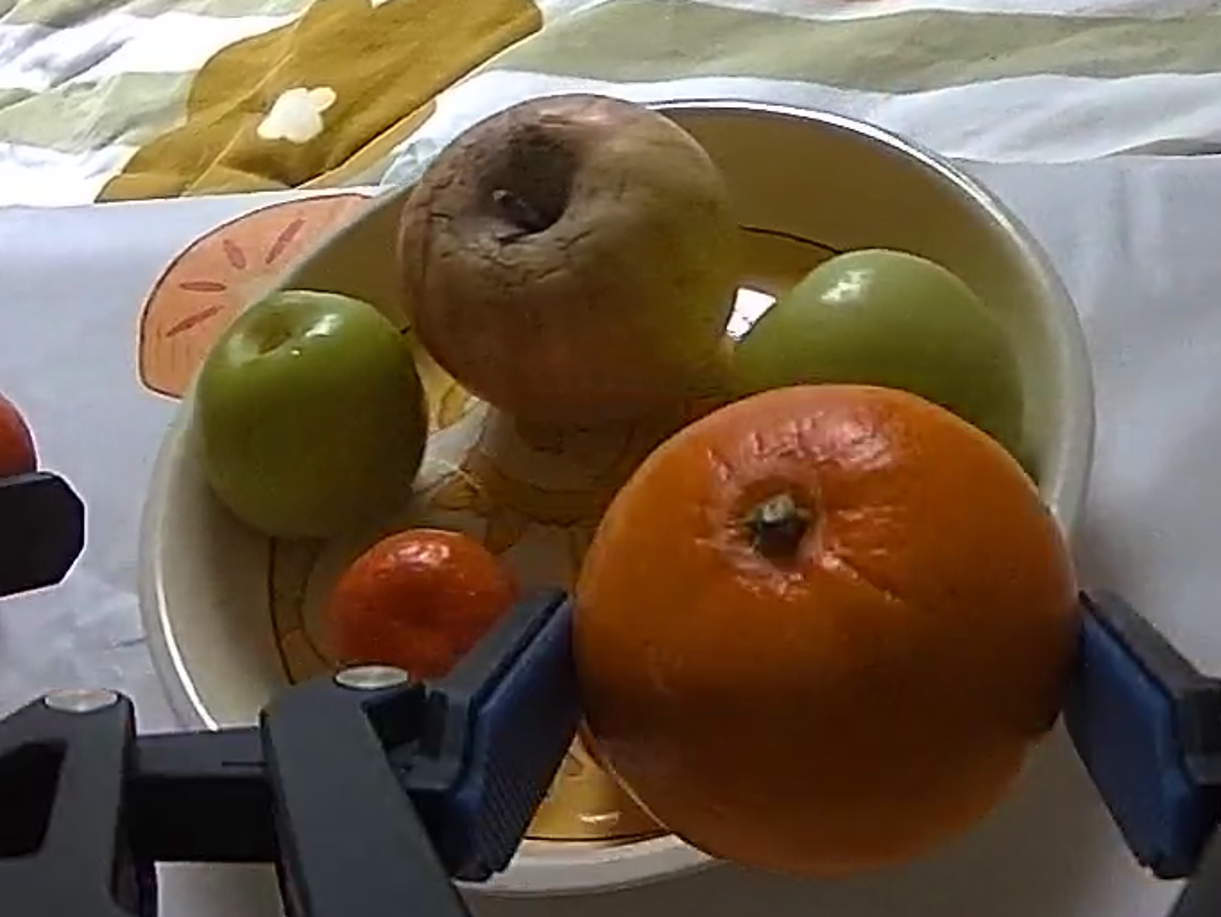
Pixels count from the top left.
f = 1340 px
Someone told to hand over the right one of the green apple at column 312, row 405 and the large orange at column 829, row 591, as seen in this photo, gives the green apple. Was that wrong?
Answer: Yes
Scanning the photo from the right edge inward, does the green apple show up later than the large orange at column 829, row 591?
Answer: Yes
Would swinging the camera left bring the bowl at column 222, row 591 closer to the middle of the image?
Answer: Yes
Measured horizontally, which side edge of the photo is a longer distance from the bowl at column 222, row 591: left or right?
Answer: Right
